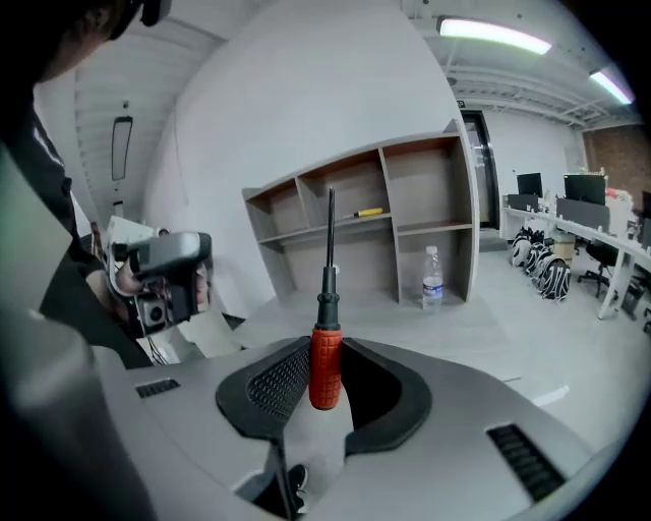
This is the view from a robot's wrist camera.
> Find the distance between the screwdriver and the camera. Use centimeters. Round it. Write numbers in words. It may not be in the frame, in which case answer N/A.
Ten centimetres
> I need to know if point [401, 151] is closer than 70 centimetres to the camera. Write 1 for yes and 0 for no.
1
